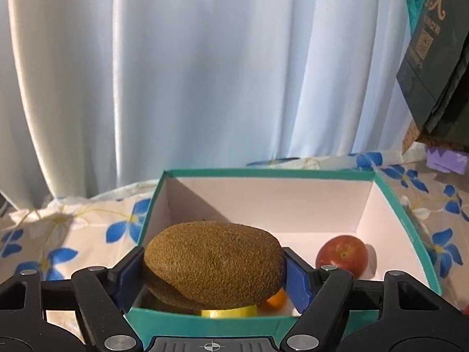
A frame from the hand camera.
<question>Which way, left or right, should you tell someone standing behind the camera and facing the same way to turn so the red apple is straight ahead? Format: JSON</question>
<answer>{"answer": "right"}</answer>
<question>Which way do you tap the red apple, left or right in this view, to close the gap between it and the brown kiwi? Format: JSON</question>
<answer>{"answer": "left"}</answer>
<question>With fake shallow focus locked on the nearest part of the scene, which of the red apple or the brown kiwi would look crisper? Format: JSON</question>
<answer>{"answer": "the brown kiwi"}</answer>
<question>If the brown kiwi and the red apple swapped places, would the brown kiwi end up farther from the camera than it is now? Format: JSON</question>
<answer>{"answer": "yes"}</answer>
